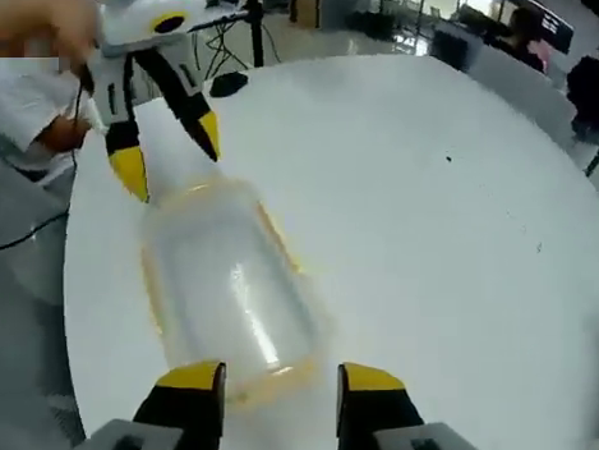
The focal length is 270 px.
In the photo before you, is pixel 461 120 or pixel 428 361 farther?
pixel 461 120

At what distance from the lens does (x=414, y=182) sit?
0.35m

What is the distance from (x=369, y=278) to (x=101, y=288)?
0.30 m

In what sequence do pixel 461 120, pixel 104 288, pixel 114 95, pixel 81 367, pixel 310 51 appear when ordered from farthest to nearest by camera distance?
pixel 310 51, pixel 461 120, pixel 104 288, pixel 81 367, pixel 114 95

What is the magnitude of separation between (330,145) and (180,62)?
0.818 feet

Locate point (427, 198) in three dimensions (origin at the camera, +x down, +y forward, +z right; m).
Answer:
(-0.035, 0.330, 0.171)

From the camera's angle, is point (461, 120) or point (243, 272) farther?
point (461, 120)

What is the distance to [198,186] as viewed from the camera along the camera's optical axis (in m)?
0.34

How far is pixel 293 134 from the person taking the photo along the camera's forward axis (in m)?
0.41

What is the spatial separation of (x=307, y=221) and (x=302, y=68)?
0.49 meters

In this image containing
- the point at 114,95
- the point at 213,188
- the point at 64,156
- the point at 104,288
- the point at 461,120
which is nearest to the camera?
the point at 114,95

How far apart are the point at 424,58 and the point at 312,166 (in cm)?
81.5

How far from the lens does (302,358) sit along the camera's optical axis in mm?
212

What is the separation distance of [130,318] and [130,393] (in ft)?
0.26

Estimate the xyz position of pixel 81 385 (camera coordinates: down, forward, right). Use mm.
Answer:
(165, 169, -220)

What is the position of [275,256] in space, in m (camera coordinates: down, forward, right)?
(0.032, 0.274, -0.025)

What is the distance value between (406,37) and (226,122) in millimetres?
4964

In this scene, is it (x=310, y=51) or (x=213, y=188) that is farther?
(x=310, y=51)

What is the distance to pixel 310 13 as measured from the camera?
3.75 metres

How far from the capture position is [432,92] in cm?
55.8

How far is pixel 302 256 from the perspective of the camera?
274 millimetres

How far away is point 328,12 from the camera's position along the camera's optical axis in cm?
369.4

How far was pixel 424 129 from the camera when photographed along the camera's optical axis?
0.44m
